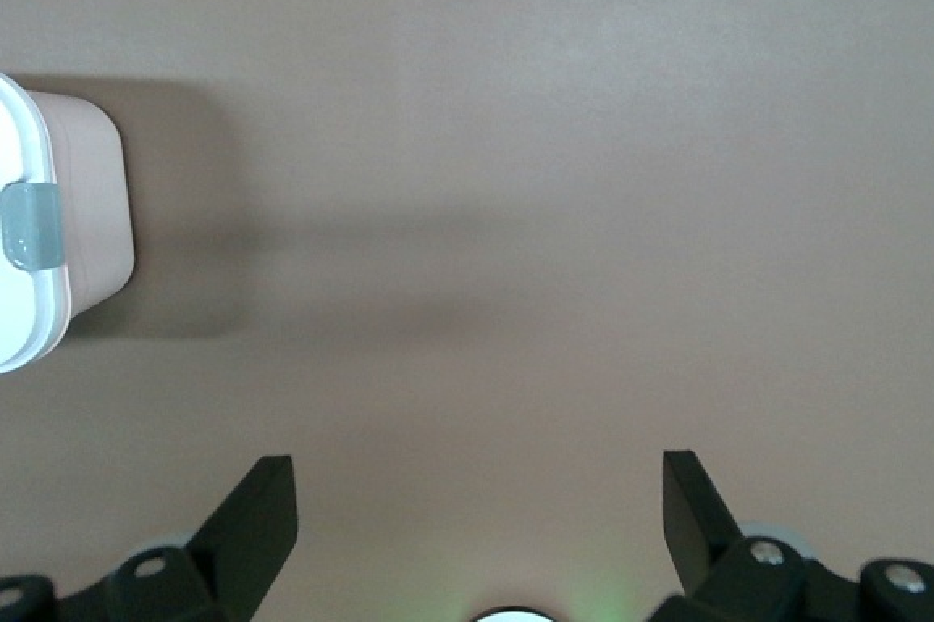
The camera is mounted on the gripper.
[request] From the wrist camera view, is the lid on the gripper's left side?
[reply] yes
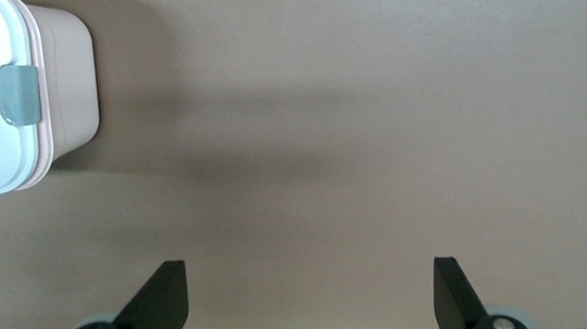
[request] From the wrist camera view, is the lid on the gripper's left side?
[reply] yes
